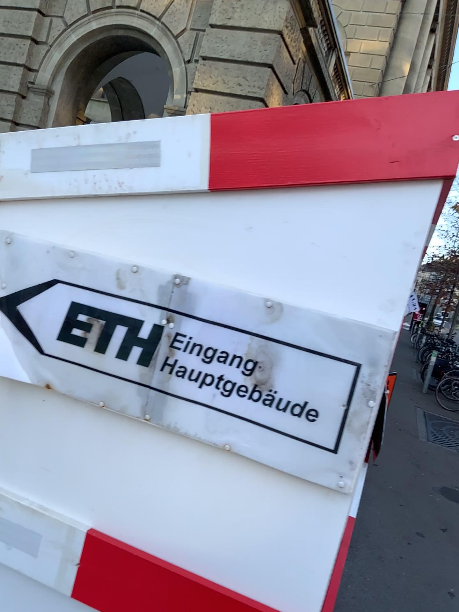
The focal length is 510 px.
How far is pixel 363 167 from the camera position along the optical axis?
0.90 m

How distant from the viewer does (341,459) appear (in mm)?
901

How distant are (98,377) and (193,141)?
0.51 metres

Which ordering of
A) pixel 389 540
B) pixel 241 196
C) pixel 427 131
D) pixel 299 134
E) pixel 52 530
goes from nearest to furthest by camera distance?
pixel 427 131 → pixel 299 134 → pixel 241 196 → pixel 52 530 → pixel 389 540

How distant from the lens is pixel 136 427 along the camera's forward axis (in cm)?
103

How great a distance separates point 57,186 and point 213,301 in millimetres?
426

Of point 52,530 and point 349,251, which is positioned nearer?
point 349,251

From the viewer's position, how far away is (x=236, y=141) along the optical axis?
3.17 ft

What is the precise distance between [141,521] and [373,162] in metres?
0.83

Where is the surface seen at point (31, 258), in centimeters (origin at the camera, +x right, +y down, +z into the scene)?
(-42, -9, 109)

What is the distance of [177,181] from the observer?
3.27 feet

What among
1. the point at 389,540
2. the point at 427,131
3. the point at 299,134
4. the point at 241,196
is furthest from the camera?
the point at 389,540

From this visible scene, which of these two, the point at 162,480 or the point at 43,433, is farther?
the point at 43,433

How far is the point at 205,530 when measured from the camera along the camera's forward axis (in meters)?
1.00

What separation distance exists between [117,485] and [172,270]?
46cm

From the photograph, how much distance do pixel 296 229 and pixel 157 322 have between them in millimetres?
318

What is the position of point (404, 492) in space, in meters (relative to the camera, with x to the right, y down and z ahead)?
(1.63, 1.80, 4.72)

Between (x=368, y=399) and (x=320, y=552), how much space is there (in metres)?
0.30

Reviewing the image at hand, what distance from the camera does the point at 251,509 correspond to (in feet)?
3.19

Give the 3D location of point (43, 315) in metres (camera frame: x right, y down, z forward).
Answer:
(-0.39, 0.03, 1.06)

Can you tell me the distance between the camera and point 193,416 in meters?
0.97

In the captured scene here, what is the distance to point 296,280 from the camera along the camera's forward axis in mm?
948

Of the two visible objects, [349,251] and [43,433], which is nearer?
[349,251]
